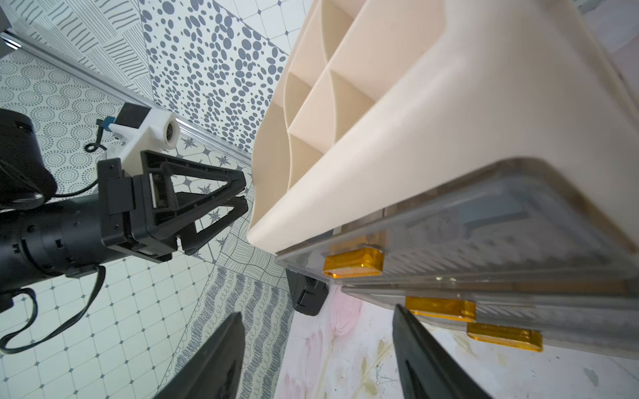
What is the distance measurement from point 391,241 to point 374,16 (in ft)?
0.281

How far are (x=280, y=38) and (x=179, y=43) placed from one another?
24.3cm

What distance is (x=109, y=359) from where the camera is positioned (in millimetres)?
477

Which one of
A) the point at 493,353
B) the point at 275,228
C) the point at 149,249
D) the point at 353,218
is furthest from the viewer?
the point at 493,353

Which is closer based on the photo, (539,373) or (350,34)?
(350,34)

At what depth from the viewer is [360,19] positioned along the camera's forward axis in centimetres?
9.1

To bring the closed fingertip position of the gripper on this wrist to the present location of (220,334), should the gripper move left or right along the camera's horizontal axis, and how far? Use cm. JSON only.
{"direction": "left", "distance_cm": 3.4}

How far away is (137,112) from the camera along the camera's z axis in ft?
0.723

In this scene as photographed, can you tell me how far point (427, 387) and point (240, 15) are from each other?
20.90 inches

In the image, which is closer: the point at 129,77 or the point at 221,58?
the point at 221,58

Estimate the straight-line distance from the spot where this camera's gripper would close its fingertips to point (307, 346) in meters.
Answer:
0.503

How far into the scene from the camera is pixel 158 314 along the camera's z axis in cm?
53.7

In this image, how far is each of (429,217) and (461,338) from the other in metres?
0.258

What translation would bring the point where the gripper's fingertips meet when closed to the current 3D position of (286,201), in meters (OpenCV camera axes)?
(-0.016, -0.048, 0.018)

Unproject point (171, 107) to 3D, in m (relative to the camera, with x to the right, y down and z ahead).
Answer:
(-0.428, -0.243, 0.661)

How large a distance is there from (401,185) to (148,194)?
0.575 ft

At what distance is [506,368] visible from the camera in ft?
0.679

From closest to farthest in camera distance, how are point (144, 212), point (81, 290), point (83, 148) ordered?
point (144, 212)
point (81, 290)
point (83, 148)

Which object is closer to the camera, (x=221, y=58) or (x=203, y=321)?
(x=221, y=58)

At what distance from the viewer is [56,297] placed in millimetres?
469

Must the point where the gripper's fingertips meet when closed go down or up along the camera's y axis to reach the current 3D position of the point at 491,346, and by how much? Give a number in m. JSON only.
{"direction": "down", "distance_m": 0.091}

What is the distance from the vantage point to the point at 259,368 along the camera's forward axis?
0.600 m

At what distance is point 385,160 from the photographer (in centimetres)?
6.1

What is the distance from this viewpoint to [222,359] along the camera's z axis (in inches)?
2.90

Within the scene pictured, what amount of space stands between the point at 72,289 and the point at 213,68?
0.550 m

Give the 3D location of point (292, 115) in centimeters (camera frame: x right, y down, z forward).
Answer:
(-1.6, -5.0, 15.1)

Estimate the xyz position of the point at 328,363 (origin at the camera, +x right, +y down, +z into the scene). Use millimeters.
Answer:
(24, 301, 429)
